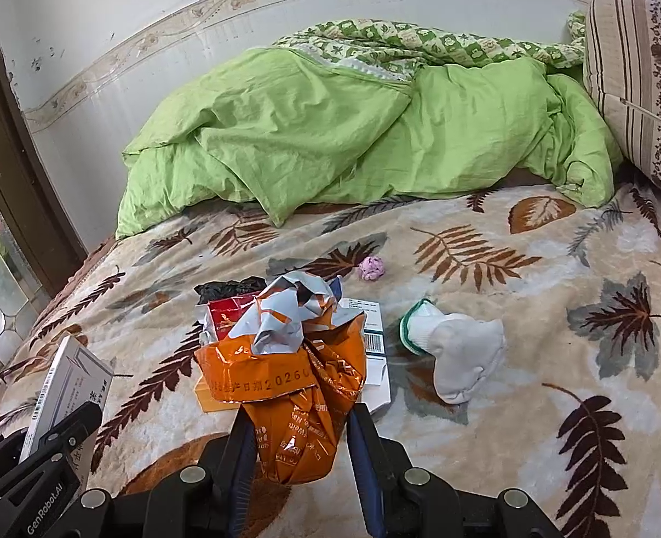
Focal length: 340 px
The distance between the lens and point <378, 386> is 23 cm.
Of point <421, 515> and point <333, 394>, the camera is closer to point <421, 515>.
The depth of point <448, 389> is 22 cm.
The straight-line distance between point <333, 394> and point <469, 132> is 55 cm.
The depth of point <469, 132> is 51 cm.
From where the picture was taken, point <58, 99> is about 76 cm away.
The distance between the lens and point <248, 368> is 10 cm.
